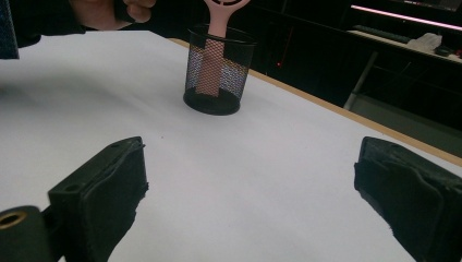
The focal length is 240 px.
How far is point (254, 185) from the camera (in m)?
0.217
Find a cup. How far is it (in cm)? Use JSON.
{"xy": [220, 56], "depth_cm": 27.8}
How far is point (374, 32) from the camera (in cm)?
127.9
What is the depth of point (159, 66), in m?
0.435
